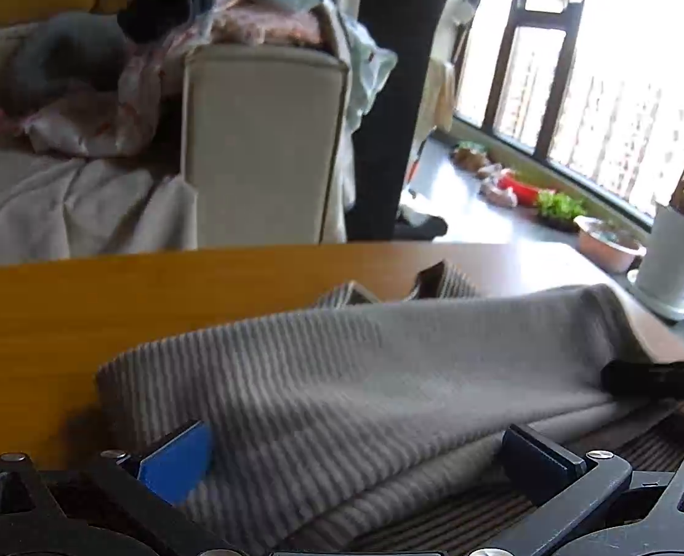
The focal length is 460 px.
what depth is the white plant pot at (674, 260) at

Along the camera's viewing axis, the white plant pot at (674, 260) is 1404 mm out.

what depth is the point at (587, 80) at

Along the camera's viewing axis, the point at (587, 80) is 2284 mm out.

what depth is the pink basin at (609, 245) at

Along the camera's viewing axis, the pink basin at (609, 245) is 1773 mm out.

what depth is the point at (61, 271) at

Along the camera's viewing axis, the point at (61, 271) is 273 mm out.

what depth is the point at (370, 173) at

Along the camera's viewing axis, the point at (370, 173) is 1273 mm out.

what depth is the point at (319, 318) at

Along the camera's viewing axis, the point at (319, 318) is 192 mm out.

